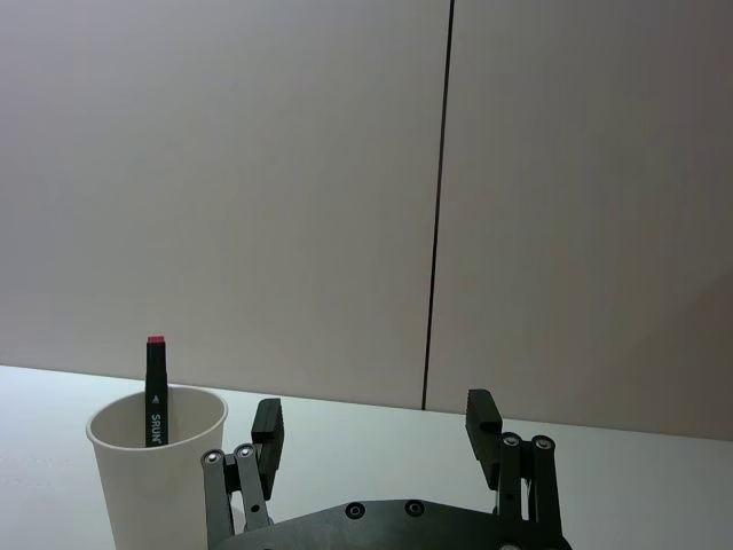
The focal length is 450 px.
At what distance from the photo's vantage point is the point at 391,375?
0.561m

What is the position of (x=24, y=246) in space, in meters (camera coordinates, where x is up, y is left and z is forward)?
(0.038, 0.450, 0.592)

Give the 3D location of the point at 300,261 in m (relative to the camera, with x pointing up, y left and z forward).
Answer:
(0.017, 0.077, 0.549)

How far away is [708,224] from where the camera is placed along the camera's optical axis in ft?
1.535

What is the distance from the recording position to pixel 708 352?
49.7 cm

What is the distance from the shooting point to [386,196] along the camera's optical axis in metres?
0.519

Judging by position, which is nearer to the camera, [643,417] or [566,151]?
[566,151]

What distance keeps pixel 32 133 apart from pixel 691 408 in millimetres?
859

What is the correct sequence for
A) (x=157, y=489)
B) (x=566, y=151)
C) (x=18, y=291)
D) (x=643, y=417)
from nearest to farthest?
(x=157, y=489), (x=566, y=151), (x=643, y=417), (x=18, y=291)

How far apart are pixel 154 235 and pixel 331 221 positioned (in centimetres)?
23.0

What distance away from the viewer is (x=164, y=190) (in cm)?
55.5

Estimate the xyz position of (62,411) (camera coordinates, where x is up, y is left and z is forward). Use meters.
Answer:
(-0.159, 0.351, 0.520)

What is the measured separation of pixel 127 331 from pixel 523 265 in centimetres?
51.3

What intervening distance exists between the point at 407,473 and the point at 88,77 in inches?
22.83

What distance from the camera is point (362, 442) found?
1.602 ft

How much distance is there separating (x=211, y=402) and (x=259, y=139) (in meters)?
0.317

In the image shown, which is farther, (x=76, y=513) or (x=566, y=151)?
(x=566, y=151)

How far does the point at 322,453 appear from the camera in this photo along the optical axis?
466 millimetres

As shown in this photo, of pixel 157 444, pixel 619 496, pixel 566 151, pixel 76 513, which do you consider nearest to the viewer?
pixel 157 444

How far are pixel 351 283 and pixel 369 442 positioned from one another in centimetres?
18.2

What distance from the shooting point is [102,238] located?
0.578m

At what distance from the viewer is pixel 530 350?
52.9 cm

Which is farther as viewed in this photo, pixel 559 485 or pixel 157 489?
pixel 559 485
